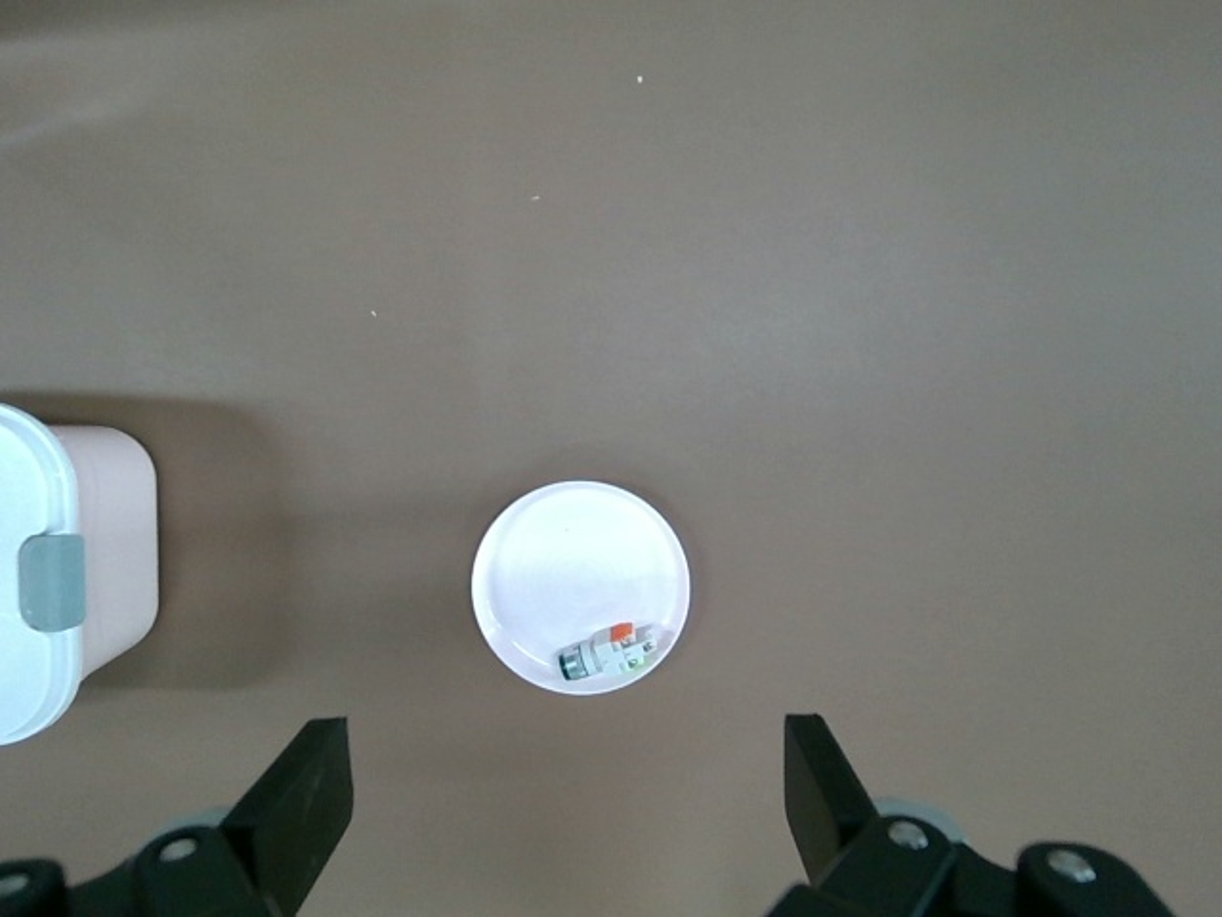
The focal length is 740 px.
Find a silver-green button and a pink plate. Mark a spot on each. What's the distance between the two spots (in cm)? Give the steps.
Silver-green button: at (613, 656), depth ≈ 61.3 cm
Pink plate: at (573, 566), depth ≈ 63.3 cm
Gap across the image ≈ 7.9 cm
Depth gap = 63.3 - 61.3 = 2.0 cm
Total distance = √(gap across the image² + depth gap²) = √(7.9² + 2.0²) = 8.1 cm
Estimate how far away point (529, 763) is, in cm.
65.7
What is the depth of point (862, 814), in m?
0.113
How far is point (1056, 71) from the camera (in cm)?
59.3
